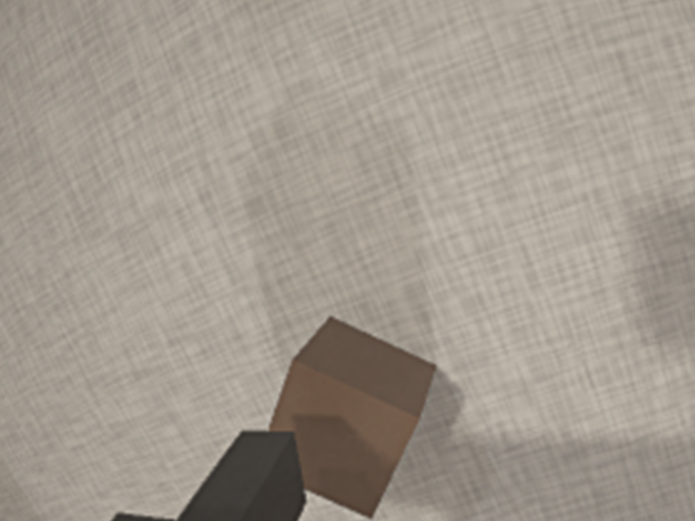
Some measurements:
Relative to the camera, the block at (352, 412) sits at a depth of 165 mm.
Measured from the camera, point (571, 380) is 185 mm away.
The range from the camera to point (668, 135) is 162 mm.
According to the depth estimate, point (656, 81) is 160 mm from the camera.
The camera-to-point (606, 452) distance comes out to 187 mm.
